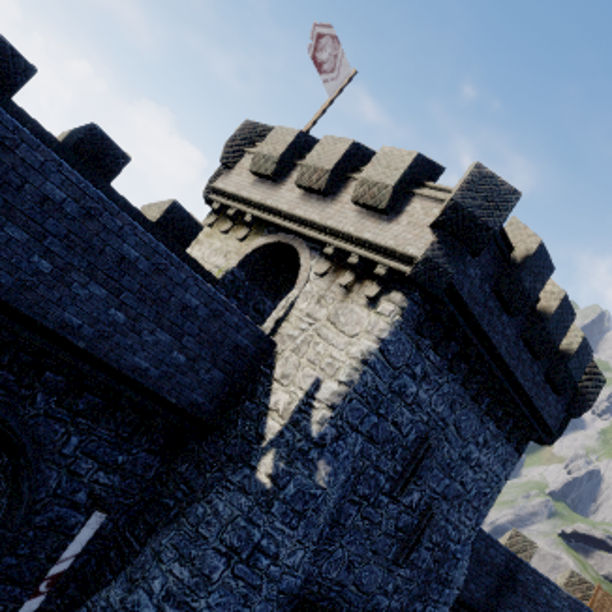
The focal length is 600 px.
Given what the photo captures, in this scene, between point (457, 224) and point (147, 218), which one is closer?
point (457, 224)

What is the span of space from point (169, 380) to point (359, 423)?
14.7 feet

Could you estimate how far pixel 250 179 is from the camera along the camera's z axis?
65.3 ft

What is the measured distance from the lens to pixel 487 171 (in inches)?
542

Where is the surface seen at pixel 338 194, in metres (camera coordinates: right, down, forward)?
(0.99, -3.22, 16.91)

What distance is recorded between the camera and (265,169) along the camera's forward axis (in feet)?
62.6

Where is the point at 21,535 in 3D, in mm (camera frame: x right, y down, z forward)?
(-5959, 4821, 13648)

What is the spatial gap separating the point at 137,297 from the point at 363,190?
6495 mm

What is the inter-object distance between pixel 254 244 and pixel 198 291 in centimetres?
509

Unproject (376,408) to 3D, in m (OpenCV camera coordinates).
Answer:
(1.74, 2.41, 14.50)

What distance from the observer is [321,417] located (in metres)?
13.8

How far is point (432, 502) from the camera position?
57.3ft

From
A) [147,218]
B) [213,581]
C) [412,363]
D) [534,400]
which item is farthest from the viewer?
[534,400]

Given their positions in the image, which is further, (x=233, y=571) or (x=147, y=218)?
(x=147, y=218)

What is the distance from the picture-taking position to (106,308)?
12.5 m

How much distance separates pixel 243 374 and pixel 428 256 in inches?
215

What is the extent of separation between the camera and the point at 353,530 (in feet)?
50.8

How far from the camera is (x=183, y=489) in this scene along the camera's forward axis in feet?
48.8

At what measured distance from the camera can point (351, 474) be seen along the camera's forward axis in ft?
47.8

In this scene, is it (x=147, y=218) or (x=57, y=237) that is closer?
(x=57, y=237)

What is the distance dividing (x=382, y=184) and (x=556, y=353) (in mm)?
8167

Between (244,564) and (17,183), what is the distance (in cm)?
866

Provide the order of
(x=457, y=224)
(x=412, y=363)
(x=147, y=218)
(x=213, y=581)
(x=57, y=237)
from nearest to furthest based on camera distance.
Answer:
1. (x=57, y=237)
2. (x=213, y=581)
3. (x=457, y=224)
4. (x=412, y=363)
5. (x=147, y=218)
